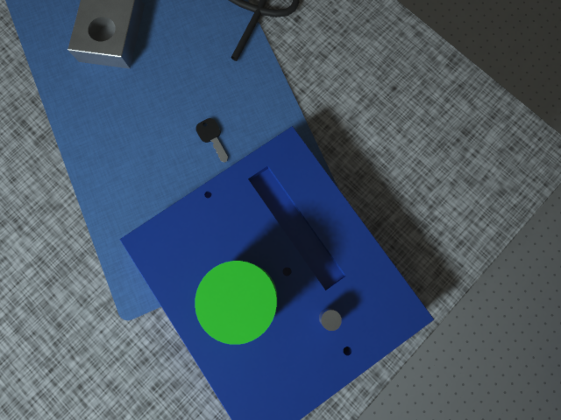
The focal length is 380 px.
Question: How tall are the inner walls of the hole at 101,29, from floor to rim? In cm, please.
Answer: 1.3 cm.

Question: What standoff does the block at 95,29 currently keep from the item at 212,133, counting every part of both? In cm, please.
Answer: 8.7 cm.

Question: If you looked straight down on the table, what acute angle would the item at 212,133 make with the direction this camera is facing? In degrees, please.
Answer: 30 deg.

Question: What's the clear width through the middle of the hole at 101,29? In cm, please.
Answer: 2.5 cm.

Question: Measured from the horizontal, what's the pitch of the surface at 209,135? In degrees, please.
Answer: 1 deg.

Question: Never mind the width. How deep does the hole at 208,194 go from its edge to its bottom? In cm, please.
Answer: 0.5 cm.

